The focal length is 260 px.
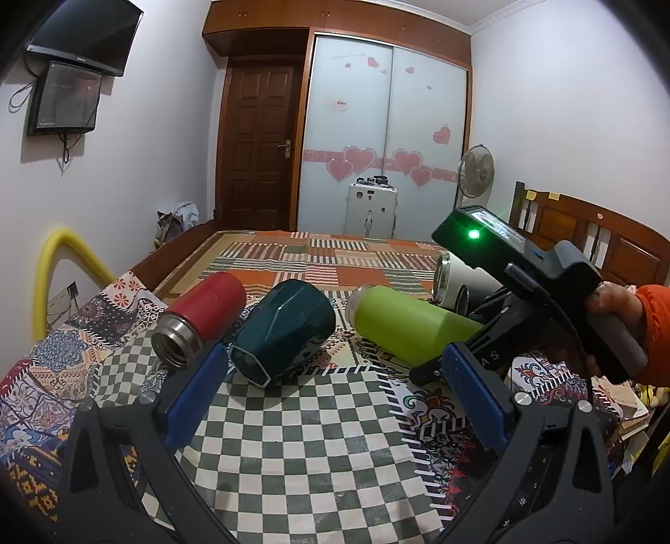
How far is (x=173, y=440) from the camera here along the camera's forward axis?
0.056 metres

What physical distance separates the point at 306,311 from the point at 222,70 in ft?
10.253

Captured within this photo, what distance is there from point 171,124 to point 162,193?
0.563 metres

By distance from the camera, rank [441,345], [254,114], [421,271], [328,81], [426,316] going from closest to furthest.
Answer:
[441,345] → [426,316] → [421,271] → [328,81] → [254,114]

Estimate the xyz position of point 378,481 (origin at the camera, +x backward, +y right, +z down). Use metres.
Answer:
(-0.124, 0.028, 0.137)

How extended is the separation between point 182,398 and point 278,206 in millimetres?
2766

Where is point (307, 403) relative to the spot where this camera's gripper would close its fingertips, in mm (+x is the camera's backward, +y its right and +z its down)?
(-58, -22, 74)

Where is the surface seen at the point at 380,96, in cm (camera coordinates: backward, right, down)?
(-182.3, 39.0, -149.2)

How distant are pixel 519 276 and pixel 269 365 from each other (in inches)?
6.98

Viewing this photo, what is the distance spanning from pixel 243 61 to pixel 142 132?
5.541ft

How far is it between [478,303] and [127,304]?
2.198 feet

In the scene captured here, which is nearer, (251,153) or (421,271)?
(421,271)

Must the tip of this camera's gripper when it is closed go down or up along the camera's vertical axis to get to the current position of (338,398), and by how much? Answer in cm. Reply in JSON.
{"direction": "down", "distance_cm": 7.3}

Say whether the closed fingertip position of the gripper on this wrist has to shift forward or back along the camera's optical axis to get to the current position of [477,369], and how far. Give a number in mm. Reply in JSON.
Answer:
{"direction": "back", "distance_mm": 48}

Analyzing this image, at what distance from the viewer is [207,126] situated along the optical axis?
7.132ft

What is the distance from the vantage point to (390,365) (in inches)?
9.49

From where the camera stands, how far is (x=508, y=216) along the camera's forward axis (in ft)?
5.169

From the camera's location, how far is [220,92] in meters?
2.116

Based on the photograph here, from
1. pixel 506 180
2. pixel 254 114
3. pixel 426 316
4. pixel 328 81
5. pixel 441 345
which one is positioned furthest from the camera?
pixel 254 114

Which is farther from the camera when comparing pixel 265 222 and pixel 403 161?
pixel 265 222

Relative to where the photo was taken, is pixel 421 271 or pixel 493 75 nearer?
pixel 421 271

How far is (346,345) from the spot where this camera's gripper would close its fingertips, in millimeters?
147

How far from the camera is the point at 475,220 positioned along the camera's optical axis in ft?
0.465

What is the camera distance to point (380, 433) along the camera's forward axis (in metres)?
0.163

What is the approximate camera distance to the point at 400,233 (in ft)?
7.583

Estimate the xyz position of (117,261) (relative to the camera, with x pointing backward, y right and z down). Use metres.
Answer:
(-1.084, -1.246, -0.048)

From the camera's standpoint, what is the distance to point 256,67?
6.767 ft
